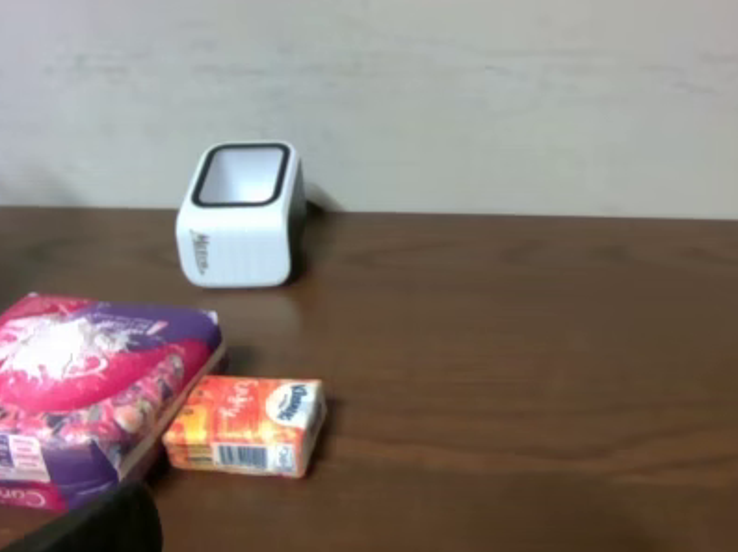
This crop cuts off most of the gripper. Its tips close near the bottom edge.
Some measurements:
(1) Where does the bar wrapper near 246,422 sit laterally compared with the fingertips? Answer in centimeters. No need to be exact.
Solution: About 10 centimeters to the left.
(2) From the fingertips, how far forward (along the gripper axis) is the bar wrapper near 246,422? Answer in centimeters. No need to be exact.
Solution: 18 centimeters more.
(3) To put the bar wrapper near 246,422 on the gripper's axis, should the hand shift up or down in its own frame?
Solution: Move down.
